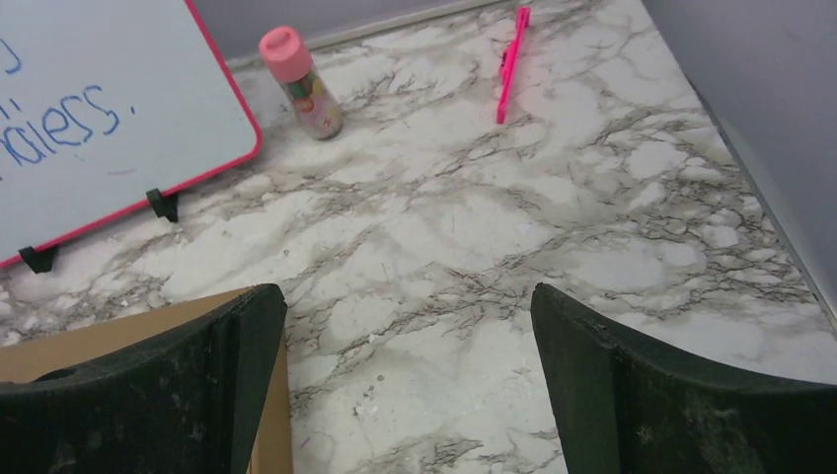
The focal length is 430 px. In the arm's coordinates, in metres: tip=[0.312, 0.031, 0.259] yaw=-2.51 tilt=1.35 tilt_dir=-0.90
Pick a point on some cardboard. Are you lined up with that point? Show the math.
Cardboard: pixel (30, 359)
Spot straight below the gripper: (467, 390)
Error right in the image ~ -0.367 m
Error up in the image ~ 0.025 m
Image right, in the arm's axes = (cos(yaw), sin(yaw)) = (cos(-2.51), sin(-2.51)) = (-0.807, -0.590)
Image up, in the arm's axes = (-sin(yaw), cos(yaw)) = (0.590, -0.807)
Move = error right * image right + error up * image up = -0.367 * (-0.807, -0.590) + 0.025 * (0.590, -0.807) = (0.311, 0.196) m
New position = tip + move = (0.312, 0.031) + (0.311, 0.196) = (0.623, 0.227) m
Length of the move = sqrt(0.311**2 + 0.196**2) = 0.368 m
Lined up (within 0.02 m)? 0.368 >= 0.02, so no
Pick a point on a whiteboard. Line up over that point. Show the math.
Whiteboard: pixel (126, 118)
Spot straight below the gripper: (467, 390)
Error right in the image ~ -0.329 m
Error up in the image ~ 0.263 m
Image right, in the arm's axes = (cos(yaw), sin(yaw)) = (cos(-2.51), sin(-2.51)) = (-0.807, -0.590)
Image up, in the arm's axes = (-sin(yaw), cos(yaw)) = (0.590, -0.807)
Move = error right * image right + error up * image up = -0.329 * (-0.807, -0.590) + 0.263 * (0.590, -0.807) = (0.421, -0.018) m
New position = tip + move = (0.312, 0.031) + (0.421, -0.018) = (0.733, 0.013) m
Length of the move = sqrt(0.421**2 + (-0.018)**2) = 0.421 m
Lined up to begin with (within 0.02 m)? 0.421 >= 0.02, so no
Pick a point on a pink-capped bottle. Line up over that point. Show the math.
Pink-capped bottle: pixel (286, 56)
Spot straight below the gripper: (467, 390)
Error right in the image ~ -0.140 m
Error up in the image ~ 0.280 m
Image right, in the arm's axes = (cos(yaw), sin(yaw)) = (cos(-2.51), sin(-2.51)) = (-0.807, -0.590)
Image up, in the arm's axes = (-sin(yaw), cos(yaw)) = (0.590, -0.807)
Move = error right * image right + error up * image up = -0.140 * (-0.807, -0.590) + 0.280 * (0.590, -0.807) = (0.278, -0.143) m
New position = tip + move = (0.312, 0.031) + (0.278, -0.143) = (0.590, -0.112) m
Length of the move = sqrt(0.278**2 + (-0.143)**2) = 0.313 m
Lined up to begin with (within 0.02 m)? 0.313 >= 0.02, so no
